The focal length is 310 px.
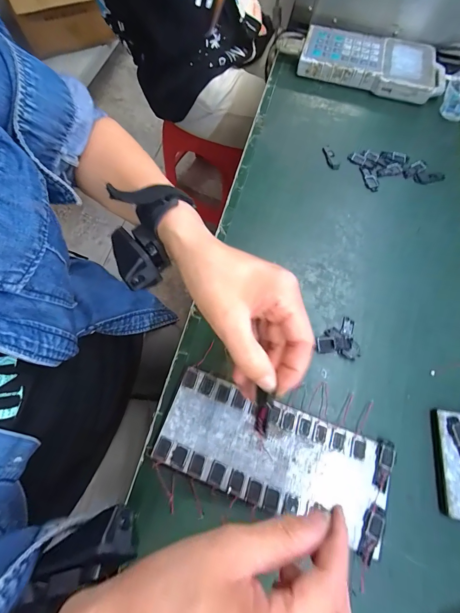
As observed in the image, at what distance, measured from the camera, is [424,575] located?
0.954 feet

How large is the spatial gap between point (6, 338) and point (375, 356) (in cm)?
32.2

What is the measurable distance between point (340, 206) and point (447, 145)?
20.2cm

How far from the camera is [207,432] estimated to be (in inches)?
12.12

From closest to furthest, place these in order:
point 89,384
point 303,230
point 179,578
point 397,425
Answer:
point 179,578, point 397,425, point 303,230, point 89,384

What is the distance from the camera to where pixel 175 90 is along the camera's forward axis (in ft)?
2.056

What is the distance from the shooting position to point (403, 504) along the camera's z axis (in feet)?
0.991

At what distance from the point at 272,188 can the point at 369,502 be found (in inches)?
13.05

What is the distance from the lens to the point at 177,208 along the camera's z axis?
0.248 meters

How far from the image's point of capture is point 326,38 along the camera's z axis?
0.415m

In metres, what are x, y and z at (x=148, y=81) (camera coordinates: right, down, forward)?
(-0.191, -0.526, 0.638)

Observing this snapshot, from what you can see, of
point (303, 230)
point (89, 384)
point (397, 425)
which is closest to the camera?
point (397, 425)

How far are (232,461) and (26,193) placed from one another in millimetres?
273

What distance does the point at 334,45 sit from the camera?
41.5 cm

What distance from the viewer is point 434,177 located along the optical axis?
38.5 centimetres

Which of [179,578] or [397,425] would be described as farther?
[397,425]

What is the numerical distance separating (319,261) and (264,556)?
10.30 inches

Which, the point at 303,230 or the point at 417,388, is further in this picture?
the point at 303,230

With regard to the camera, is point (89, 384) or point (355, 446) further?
point (89, 384)

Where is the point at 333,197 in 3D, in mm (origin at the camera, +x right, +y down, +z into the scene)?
(132, -143, 372)

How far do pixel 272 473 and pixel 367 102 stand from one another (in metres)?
0.505

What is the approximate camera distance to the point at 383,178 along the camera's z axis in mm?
386

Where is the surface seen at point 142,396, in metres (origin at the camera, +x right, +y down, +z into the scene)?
(-0.127, 0.122, 0.488)
